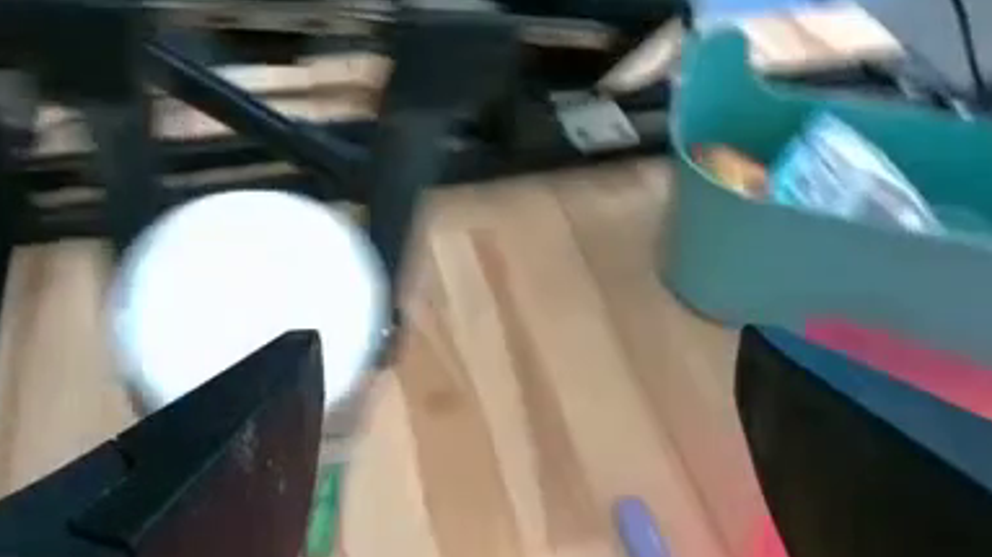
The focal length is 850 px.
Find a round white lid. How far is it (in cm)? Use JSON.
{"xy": [252, 265], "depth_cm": 15.1}
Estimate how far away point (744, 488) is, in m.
0.45
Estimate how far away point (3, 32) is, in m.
0.15
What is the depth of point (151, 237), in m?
0.15
